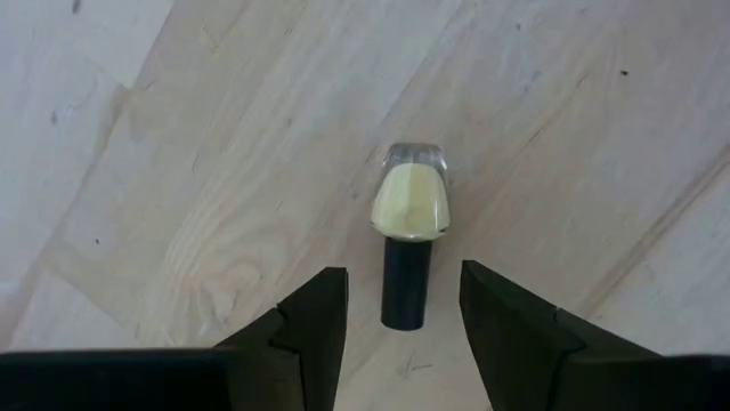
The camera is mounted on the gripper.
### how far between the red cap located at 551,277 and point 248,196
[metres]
There isn't a red cap in this view.

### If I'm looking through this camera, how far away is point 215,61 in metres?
0.147 m

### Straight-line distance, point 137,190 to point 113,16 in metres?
0.073 m

